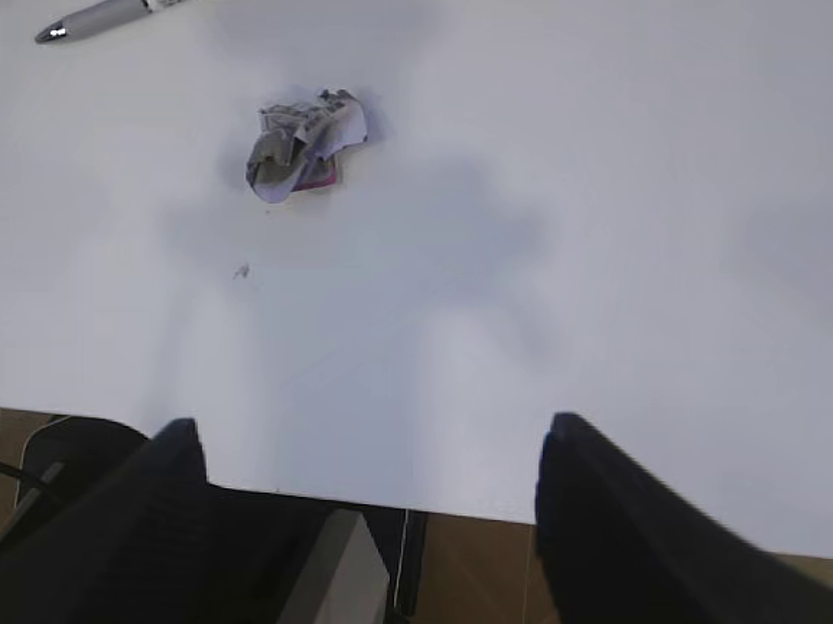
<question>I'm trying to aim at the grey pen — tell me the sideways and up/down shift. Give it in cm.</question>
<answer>left: 9.8 / up: 5.7</answer>
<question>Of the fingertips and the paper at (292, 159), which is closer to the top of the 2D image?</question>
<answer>the paper at (292, 159)</answer>
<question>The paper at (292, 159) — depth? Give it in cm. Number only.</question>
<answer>29.6</answer>
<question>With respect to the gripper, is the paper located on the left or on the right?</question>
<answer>left</answer>
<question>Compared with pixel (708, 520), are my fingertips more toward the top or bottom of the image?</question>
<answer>top</answer>
